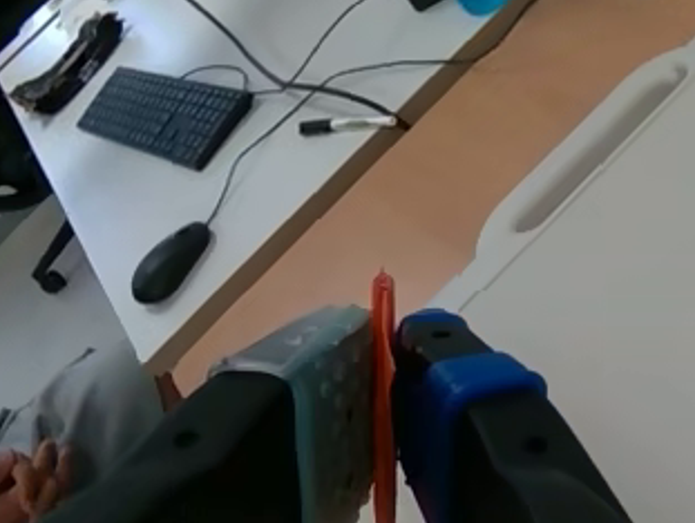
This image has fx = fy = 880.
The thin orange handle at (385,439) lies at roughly 12.3 centimetres from the camera.
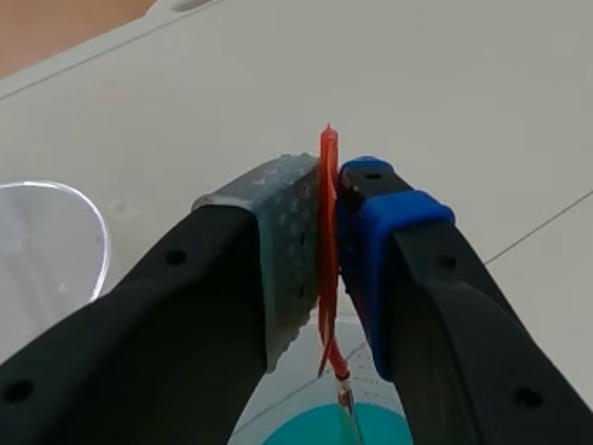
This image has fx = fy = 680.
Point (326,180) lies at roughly 12.4 centimetres from the camera.
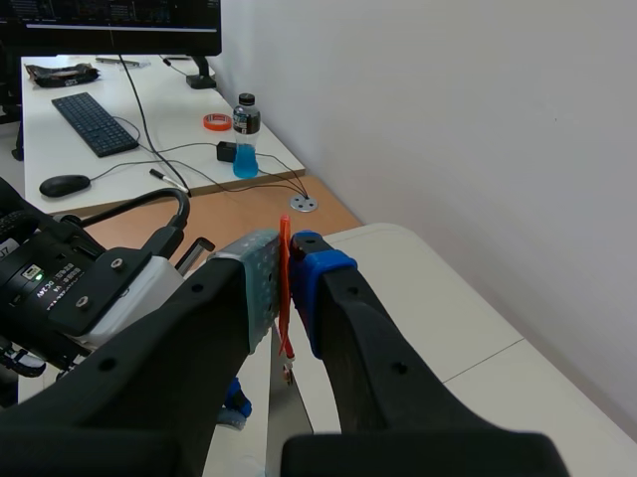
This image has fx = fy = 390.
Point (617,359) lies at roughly 54.4 centimetres from the camera.
